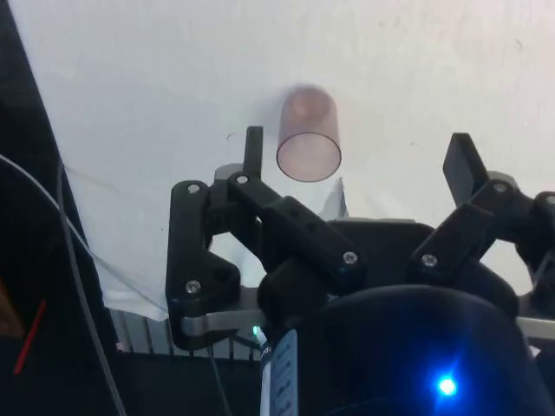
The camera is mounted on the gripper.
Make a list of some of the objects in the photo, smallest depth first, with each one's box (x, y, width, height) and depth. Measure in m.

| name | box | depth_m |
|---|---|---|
| pink transparent cup | [277, 86, 65, 96] | 0.556 |
| red stick | [13, 299, 33, 76] | 1.043 |

